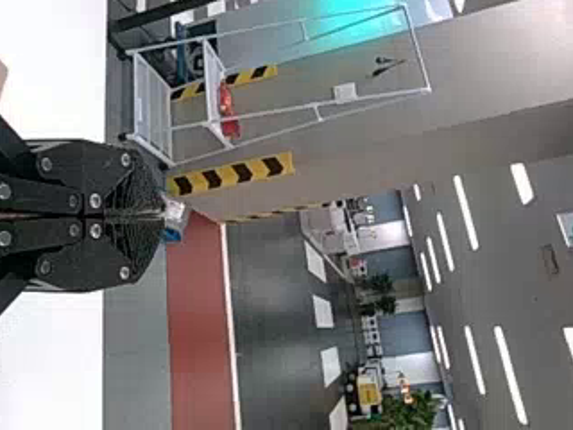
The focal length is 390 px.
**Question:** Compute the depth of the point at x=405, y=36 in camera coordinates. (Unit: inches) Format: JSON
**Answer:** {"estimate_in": 87.9}

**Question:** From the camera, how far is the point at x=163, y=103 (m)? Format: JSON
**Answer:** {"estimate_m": 2.426}

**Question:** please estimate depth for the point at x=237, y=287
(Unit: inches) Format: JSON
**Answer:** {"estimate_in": 128.7}

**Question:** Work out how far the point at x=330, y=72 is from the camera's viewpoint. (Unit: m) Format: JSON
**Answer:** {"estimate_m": 2.310}

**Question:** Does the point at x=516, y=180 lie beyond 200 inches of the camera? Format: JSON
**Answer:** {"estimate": false}

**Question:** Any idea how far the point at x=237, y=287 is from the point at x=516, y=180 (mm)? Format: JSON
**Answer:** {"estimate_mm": 2968}

